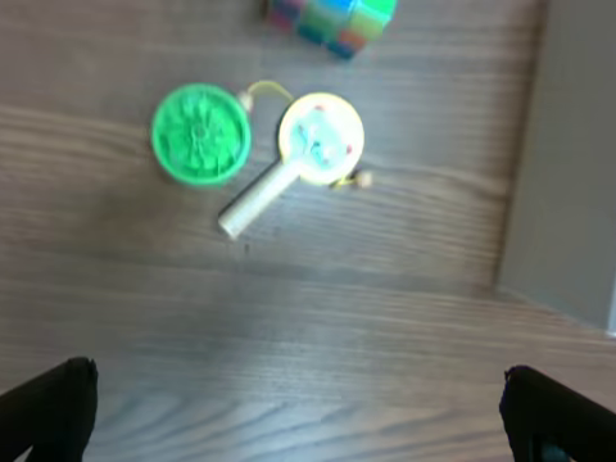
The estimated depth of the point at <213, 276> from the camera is 25.1 cm.
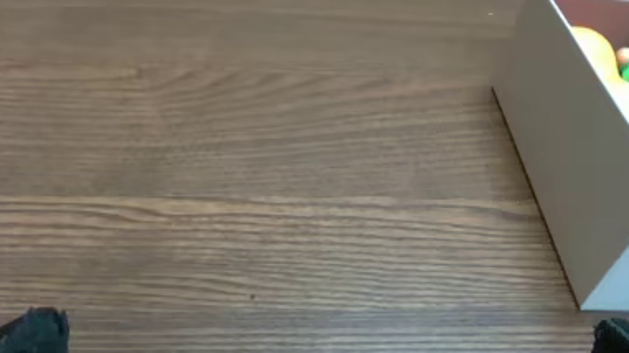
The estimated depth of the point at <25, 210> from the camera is 28.9 cm.
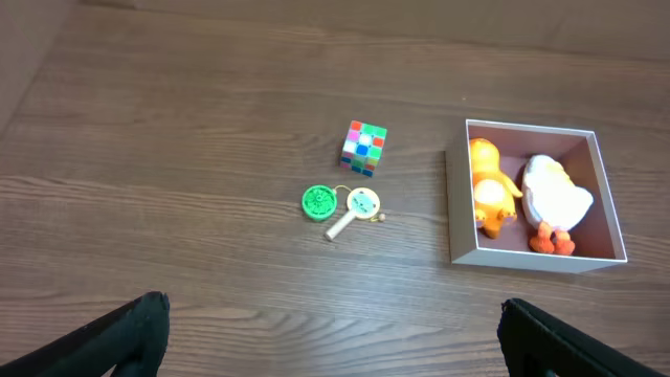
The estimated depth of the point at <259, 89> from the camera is 60.5 cm.
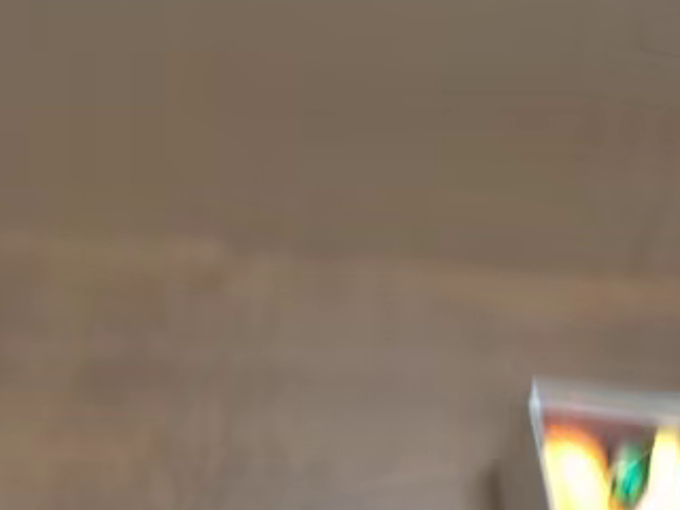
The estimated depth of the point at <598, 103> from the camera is 62.7 cm.
